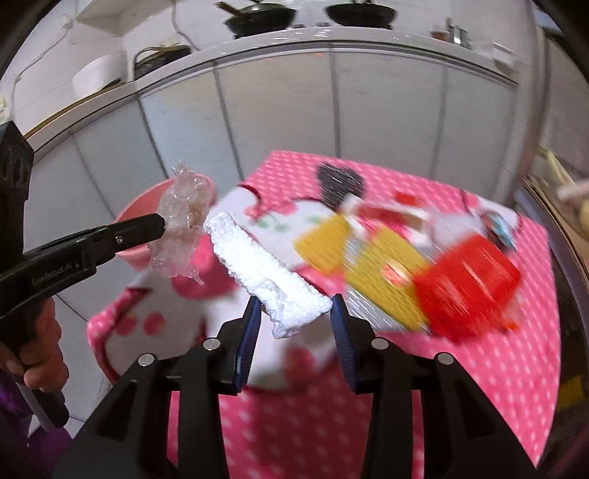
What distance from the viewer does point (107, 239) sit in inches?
4.28

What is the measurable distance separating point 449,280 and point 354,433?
124mm

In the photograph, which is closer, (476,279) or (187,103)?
(476,279)

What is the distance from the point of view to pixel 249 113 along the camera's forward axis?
70.1 cm

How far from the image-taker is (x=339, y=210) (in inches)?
10.86

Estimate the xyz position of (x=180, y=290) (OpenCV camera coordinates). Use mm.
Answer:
(-122, 50, 214)

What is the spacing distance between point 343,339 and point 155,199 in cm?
48.1

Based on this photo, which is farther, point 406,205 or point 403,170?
point 403,170

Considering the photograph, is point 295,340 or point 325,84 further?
point 325,84

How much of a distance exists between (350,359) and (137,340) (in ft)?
0.69

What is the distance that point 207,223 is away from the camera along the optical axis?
0.15m

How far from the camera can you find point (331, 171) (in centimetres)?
27.9

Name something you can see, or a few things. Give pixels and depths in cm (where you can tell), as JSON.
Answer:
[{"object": "white foam strip", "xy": [265, 273], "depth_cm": 12.7}, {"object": "pink polka-dot bench", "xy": [479, 369]}]

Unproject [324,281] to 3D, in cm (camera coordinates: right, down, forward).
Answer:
(2.7, 3.6, 21.0)

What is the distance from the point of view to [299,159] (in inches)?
14.49

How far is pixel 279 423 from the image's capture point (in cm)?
12.4

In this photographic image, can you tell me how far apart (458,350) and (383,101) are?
0.75 meters

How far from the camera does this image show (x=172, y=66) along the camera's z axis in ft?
1.78
